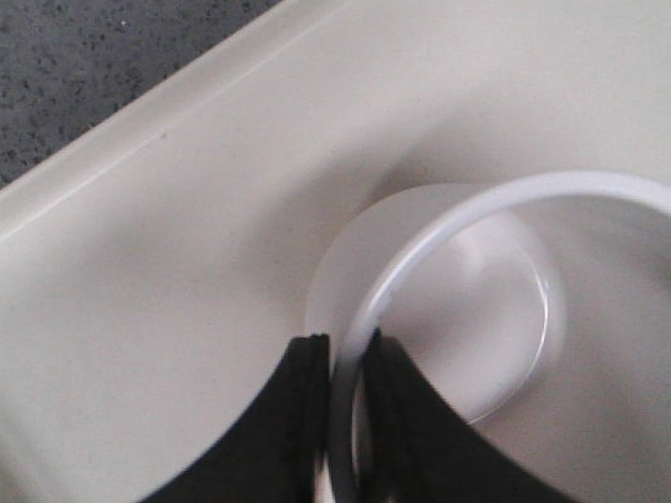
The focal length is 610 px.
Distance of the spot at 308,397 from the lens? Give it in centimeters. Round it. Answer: Approx. 9 cm.
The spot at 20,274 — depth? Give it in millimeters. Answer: Approx. 200 mm.
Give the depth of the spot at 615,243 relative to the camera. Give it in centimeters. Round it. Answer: Approx. 16 cm.
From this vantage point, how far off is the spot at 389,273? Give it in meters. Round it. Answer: Approx. 0.11 m.
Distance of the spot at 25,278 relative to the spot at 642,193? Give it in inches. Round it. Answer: Approx. 7 in.
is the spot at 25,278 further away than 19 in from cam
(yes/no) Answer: No.
